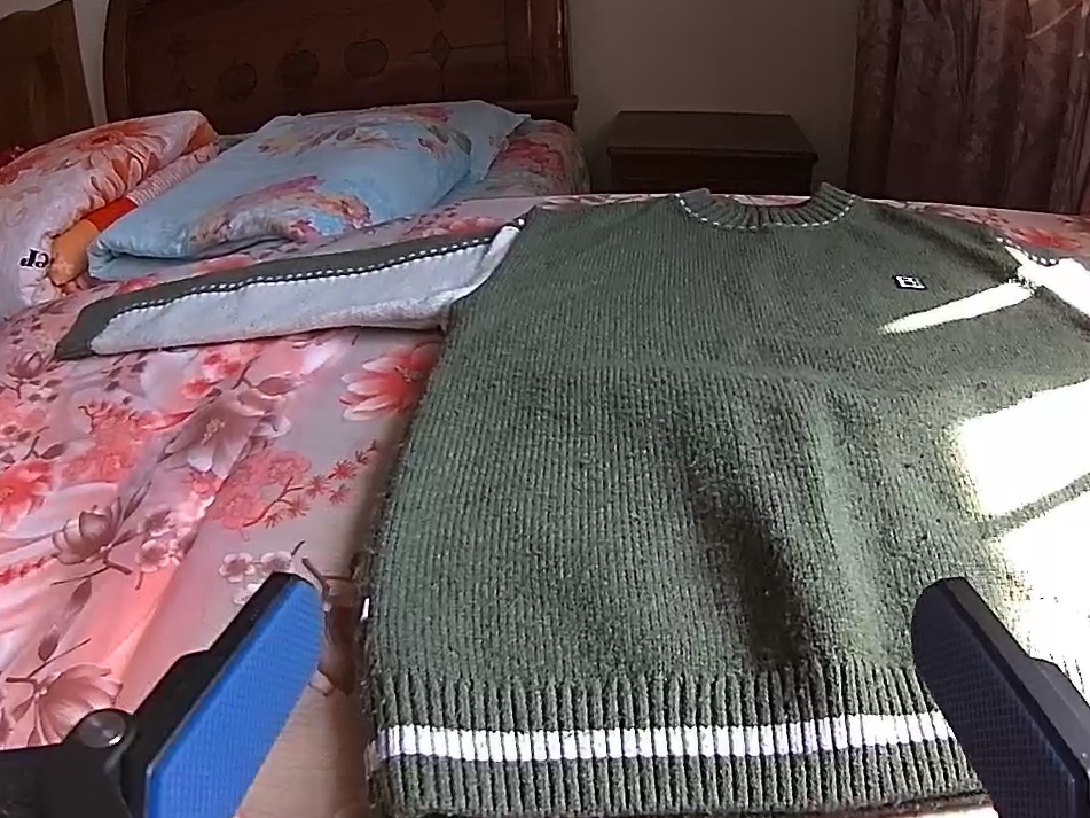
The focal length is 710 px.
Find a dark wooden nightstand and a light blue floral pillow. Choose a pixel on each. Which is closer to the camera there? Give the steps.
Dark wooden nightstand: pixel (712, 150), depth: about 152.1 cm
Light blue floral pillow: pixel (312, 184), depth: about 95.6 cm
Depths: 95.6 < 152.1
Closer to the camera: light blue floral pillow
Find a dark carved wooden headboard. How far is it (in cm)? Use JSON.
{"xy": [349, 7], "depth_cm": 159.8}
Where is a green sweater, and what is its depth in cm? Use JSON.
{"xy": [715, 442], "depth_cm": 31.3}
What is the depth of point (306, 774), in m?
0.199
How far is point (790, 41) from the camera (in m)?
1.677
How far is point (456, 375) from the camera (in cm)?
36.9
